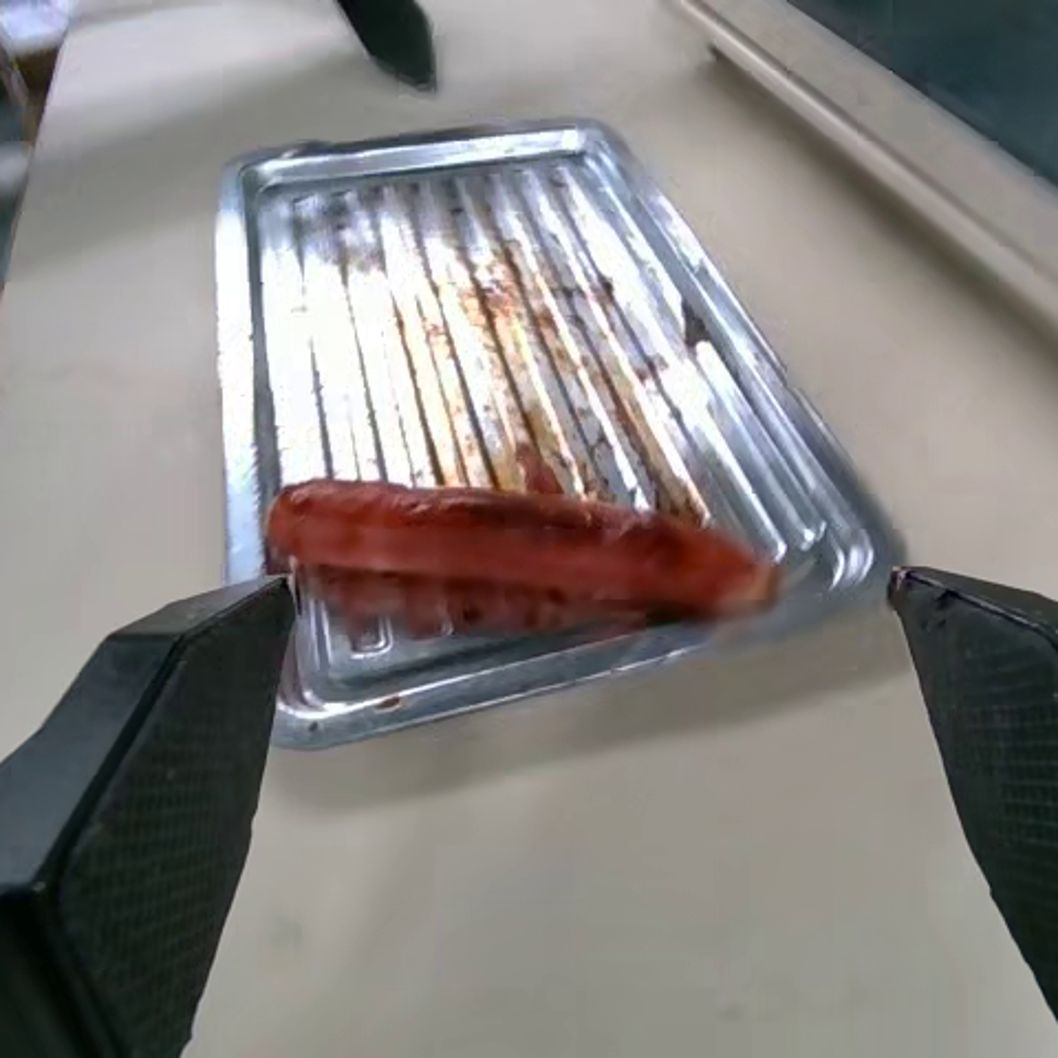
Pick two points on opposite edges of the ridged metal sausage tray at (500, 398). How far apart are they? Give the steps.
Physical size ≈ 15.3 cm
Opposite edges: (226, 465), (759, 335)
Size in the image = √((759 − 226)² + (465 − 335)²) = 549 px
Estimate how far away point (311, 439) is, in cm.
22.8
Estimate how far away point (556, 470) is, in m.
0.22
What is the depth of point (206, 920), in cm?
7.3
